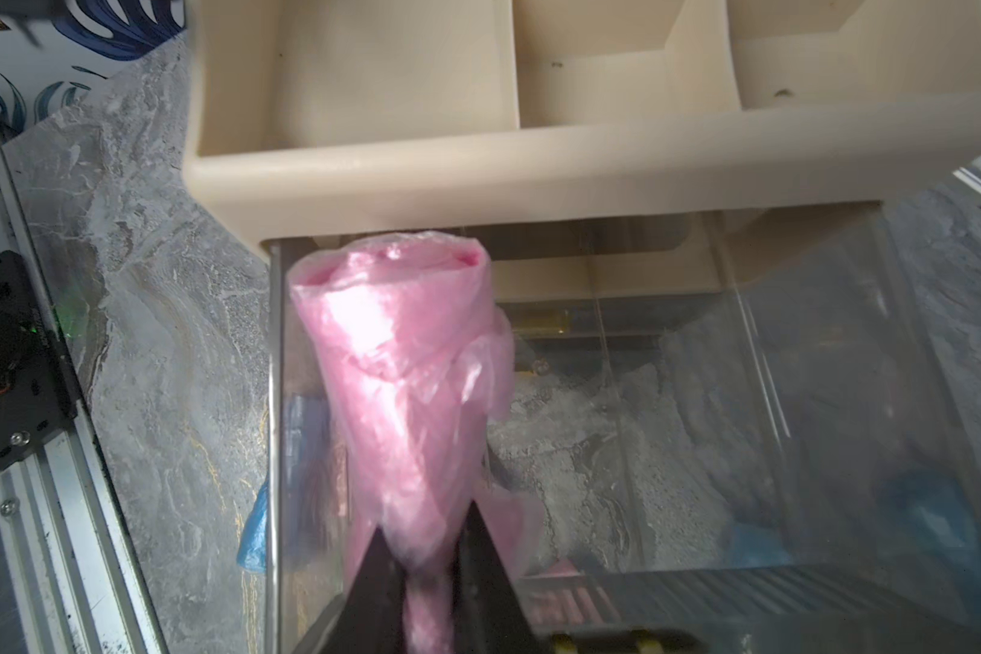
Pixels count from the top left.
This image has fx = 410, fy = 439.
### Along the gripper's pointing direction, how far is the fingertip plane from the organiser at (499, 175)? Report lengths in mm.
43 millimeters

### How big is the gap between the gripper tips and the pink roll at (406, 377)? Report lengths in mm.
42 millimeters

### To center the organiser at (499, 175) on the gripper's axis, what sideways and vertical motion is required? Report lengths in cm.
right by 1.6 centimeters, then up by 6.7 centimeters

